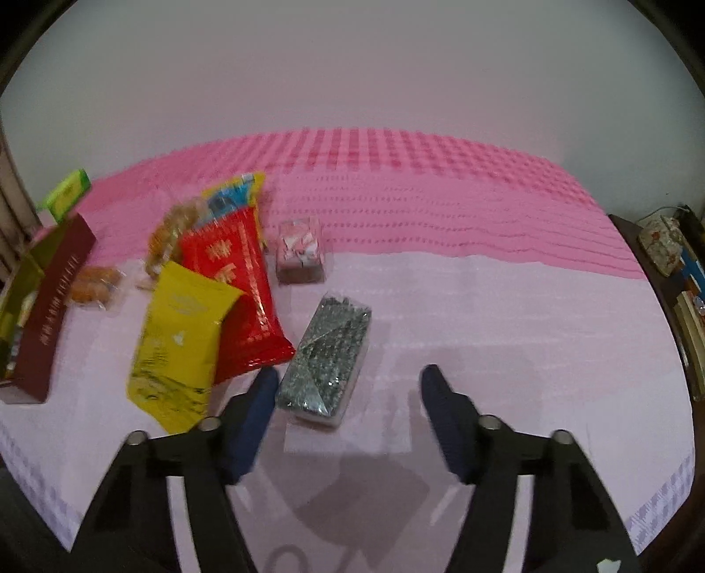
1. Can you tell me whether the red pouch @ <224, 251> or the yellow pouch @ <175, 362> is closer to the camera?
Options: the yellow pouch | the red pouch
the yellow pouch
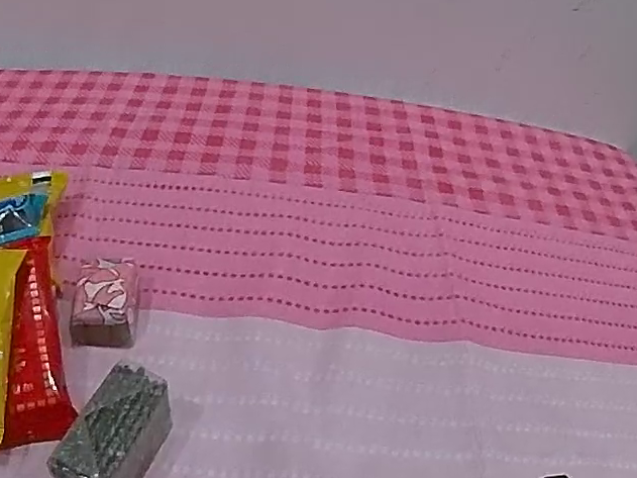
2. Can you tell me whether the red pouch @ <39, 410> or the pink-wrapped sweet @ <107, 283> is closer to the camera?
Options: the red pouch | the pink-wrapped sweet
the red pouch
